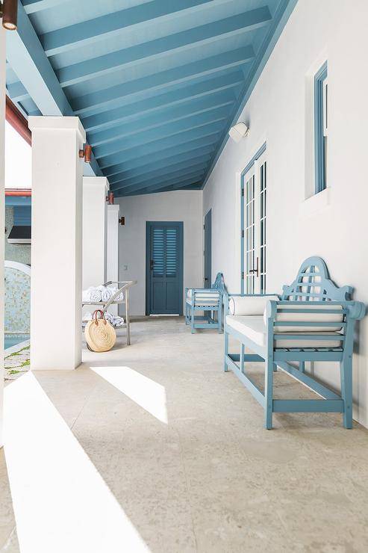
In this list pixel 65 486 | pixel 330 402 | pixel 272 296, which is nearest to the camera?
pixel 65 486

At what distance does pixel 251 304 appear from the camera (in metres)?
3.34

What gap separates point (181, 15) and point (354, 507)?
3375 mm

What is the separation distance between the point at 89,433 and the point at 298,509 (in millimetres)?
1114

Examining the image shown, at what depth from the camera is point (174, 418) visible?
7.92 ft

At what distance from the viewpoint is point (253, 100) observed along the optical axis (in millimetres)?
4840

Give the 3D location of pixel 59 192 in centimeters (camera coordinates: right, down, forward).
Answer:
(-111, -74, 387)

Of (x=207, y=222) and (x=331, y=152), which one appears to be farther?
(x=207, y=222)

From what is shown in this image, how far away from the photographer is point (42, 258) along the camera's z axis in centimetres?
386

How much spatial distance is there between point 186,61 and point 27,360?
130 inches

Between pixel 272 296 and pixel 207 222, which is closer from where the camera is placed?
pixel 272 296

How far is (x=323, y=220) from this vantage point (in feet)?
9.21

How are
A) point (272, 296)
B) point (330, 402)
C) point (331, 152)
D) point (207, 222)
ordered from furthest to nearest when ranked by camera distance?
point (207, 222), point (272, 296), point (331, 152), point (330, 402)

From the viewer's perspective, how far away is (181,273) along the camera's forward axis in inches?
391

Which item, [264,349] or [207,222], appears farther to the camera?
[207,222]

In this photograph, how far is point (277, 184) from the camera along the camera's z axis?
389 centimetres

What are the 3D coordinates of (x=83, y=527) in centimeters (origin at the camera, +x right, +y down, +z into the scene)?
(-31, 77, 134)

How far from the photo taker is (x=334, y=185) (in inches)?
104

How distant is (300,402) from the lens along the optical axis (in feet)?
7.36

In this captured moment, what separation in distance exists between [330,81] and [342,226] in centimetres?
92

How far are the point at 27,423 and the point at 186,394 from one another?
1.02m

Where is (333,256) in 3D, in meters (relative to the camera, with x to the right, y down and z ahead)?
(0.91, -0.12, 2.66)

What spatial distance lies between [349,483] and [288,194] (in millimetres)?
2413
